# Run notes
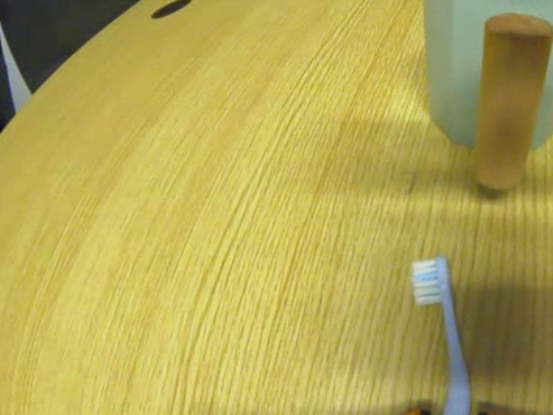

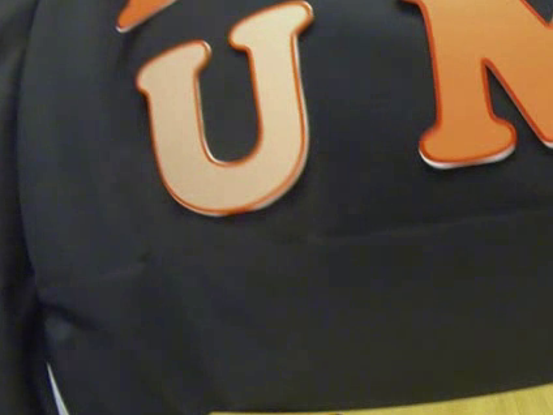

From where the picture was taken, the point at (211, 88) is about 60.0cm away.
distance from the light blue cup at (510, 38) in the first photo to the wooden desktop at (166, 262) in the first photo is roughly 20.2cm
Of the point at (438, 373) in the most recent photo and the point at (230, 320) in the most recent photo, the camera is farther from the point at (230, 320) in the most recent photo.
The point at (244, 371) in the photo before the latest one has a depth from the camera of 17.6cm.
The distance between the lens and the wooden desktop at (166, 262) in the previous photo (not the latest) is 22.8cm.
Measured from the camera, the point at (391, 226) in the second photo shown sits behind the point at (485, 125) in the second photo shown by 7.0cm.
